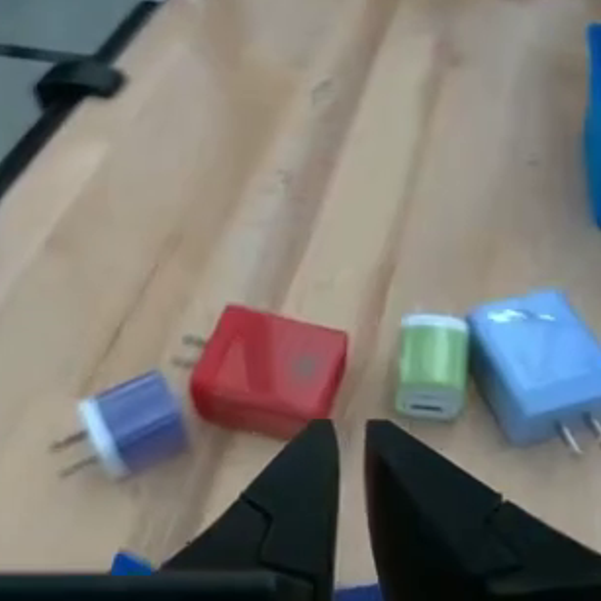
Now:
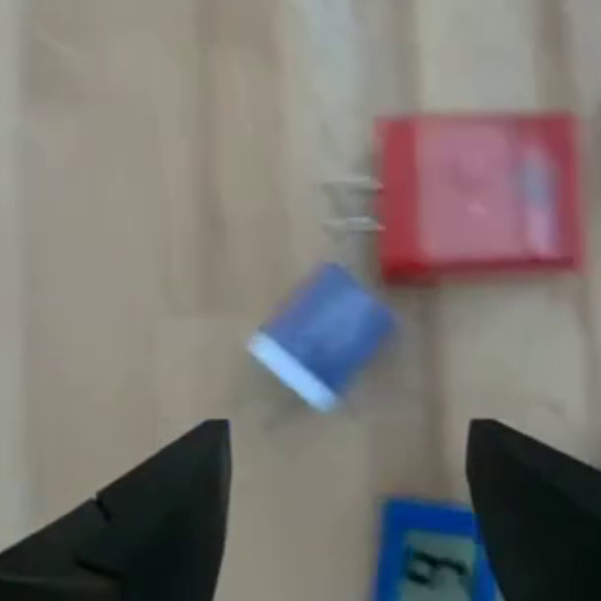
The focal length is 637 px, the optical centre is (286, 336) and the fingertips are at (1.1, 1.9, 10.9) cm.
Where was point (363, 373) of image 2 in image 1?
[156, 468]
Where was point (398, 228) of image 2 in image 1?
[207, 364]
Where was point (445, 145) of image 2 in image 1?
[260, 327]
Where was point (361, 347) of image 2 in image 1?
[152, 434]
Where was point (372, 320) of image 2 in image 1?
[168, 419]
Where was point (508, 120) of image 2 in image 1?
[307, 325]
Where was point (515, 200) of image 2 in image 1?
[291, 371]
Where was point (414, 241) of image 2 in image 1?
[213, 376]
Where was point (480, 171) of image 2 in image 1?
[275, 347]
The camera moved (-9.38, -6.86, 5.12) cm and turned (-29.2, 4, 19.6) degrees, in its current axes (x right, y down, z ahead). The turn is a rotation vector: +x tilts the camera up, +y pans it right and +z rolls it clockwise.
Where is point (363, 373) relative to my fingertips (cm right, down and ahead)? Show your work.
Same point in image 1: (156, 468)
Lens distortion: small
Corrected for the turn = (156, 468) rotated by (29.2, -4, -19.6) degrees = (104, 187)
Disparity in x = 104 - 363 = -259 px
Pixels from centre = 104 - 286 = -182 px
Depth = (focal length * move right - pixels from centre * move ahead) / disparity = (637 * (-9.38) - (-182) * 5.12) / (-259) = (-5975.06 - (-931.84)) / (-259) = -5043.22 / (-259) = 19.5 cm
Right of the camera = (x - centre x) * depth / focal length = (363 - 286) * 19.5 / 637 = 2.4 cm
Down from the camera = (y - centre y) * depth / focal length = (373 - 336) * 19.5 / 637 = 1.1 cm
Offset = (right, down, depth) - fingertips = (2.4, 1.1, 19.5) - (1.1, 1.9, 10.9) = (1.3, -0.8, 8.6) cm
Would closing now pinch that exact spot? no
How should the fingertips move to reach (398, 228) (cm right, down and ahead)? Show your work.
Same point in image 1: (207, 364)
Lens distortion: small
Corrected for the turn = (207, 364) rotated by (29.2, -4, -19.6) degrees = (106, 60)
Disparity in x = 106 - 398 = -292 px
Pixels from centre = 106 - 286 = -180 px
Depth = (focal length * move right - pixels from centre * move ahead) / disparity = (637 * (-9.38) - (-180) * 5.12) / (-292) = (-5975.06 - (-921.6)) / (-292) = -5053.46 / (-292) = 17.3 cm
Right of the camera = (x - centre x) * depth / focal length = (398 - 286) * 17.3 / 637 = 3.0 cm
Down from the camera = (y - centre y) * depth / focal length = (228 - 336) * 17.3 / 637 = -2.9 cm
Offset = (right, down, depth) - fingertips = (3.0, -2.9, 17.3) - (1.1, 1.9, 10.9) = (1.9, -4.8, 6.4) cm
Would closing now pinch that exact spot? no
